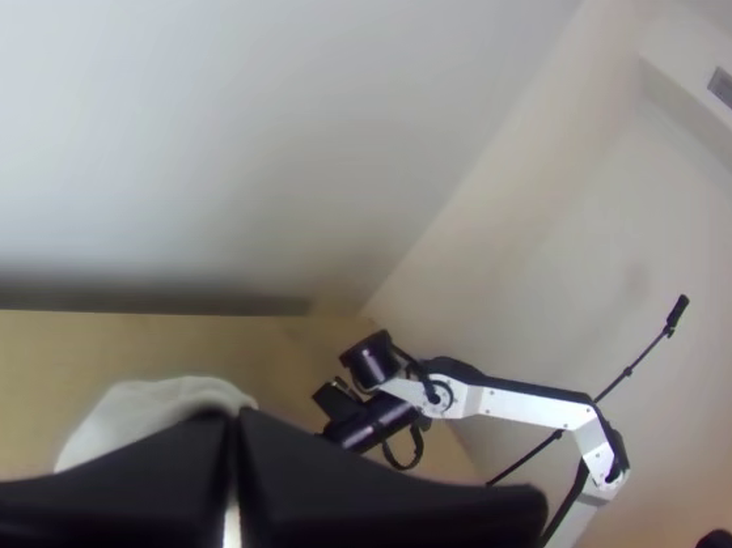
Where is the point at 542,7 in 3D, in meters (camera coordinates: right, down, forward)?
(0.518, -0.681, 0.977)

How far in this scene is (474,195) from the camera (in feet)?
4.216

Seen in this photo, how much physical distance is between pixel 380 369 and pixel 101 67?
568 mm

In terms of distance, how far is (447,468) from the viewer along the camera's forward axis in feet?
2.775

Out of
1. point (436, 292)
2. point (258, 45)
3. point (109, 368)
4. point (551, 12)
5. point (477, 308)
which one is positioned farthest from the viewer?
point (477, 308)

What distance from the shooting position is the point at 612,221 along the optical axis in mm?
1715

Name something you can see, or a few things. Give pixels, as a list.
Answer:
- thin black stand [676,314]

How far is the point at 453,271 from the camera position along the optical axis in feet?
4.757

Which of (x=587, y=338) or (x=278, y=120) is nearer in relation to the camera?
(x=278, y=120)

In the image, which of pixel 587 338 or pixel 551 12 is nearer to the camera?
pixel 551 12

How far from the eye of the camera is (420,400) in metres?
0.545

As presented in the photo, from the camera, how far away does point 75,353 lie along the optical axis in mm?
504

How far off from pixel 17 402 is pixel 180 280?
0.514 metres

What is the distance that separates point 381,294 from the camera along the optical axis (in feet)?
4.753

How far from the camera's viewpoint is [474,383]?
549 mm

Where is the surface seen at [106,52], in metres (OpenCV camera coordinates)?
(-0.340, -0.326, 0.508)

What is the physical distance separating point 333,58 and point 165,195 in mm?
394

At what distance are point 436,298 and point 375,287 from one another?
0.787 ft
